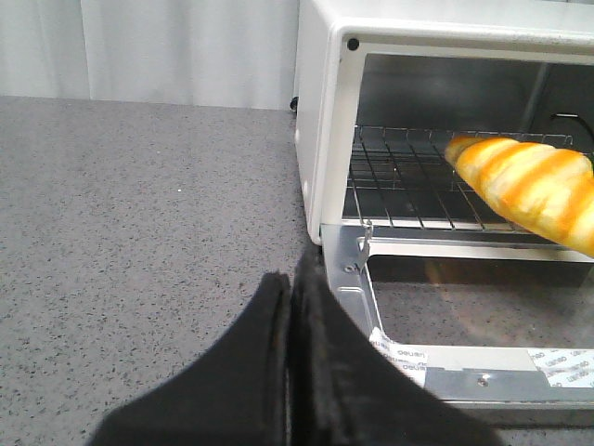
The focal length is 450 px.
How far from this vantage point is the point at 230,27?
670 mm

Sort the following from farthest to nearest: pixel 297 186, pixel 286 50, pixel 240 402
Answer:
pixel 286 50 > pixel 297 186 > pixel 240 402

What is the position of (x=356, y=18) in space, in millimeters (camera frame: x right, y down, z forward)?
(38, -119, 295)

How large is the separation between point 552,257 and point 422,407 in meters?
0.365

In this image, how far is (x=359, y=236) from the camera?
14.70 inches

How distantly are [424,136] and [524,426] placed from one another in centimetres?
39.3

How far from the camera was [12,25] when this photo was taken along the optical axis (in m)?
0.647

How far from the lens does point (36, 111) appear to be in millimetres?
653

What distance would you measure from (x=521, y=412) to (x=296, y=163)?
1.219 ft

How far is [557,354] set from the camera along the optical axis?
288 millimetres

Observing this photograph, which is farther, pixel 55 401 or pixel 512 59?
pixel 512 59

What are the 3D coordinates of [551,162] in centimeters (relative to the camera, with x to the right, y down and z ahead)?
(18.1, -2.9, 32.7)

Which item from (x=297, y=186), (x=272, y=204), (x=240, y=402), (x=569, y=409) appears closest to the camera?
(x=240, y=402)

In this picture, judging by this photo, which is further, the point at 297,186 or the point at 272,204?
the point at 297,186

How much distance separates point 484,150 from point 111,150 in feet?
1.412

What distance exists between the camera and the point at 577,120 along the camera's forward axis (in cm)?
52.5

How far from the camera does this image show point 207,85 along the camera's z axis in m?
0.711

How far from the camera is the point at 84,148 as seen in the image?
0.566m

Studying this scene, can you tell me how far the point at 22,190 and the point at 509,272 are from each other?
0.482 metres

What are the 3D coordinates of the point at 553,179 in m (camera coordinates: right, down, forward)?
(0.178, -0.016, 0.319)

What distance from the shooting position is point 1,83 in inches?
27.06

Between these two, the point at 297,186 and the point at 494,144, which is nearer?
the point at 494,144

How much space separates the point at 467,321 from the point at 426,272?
0.058 meters
